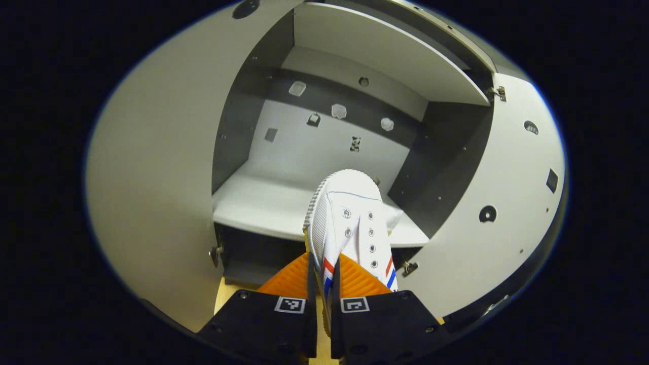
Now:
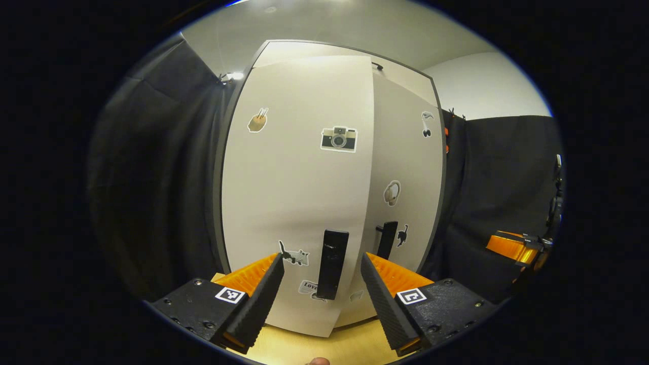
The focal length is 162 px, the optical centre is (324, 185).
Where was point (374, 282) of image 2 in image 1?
on the gripper
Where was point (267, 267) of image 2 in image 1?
moved
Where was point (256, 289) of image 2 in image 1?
on the gripper
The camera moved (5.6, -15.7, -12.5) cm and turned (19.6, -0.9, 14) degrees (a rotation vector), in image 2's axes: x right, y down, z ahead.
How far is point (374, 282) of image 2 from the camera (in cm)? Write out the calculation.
Same point in image 1: it moves with the camera, so can't triangulate
Depth by eye ≈ 9.4 cm
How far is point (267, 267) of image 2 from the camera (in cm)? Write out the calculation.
Same point in image 1: it moved, so can't triangulate
Depth by eye ≈ 11.0 cm
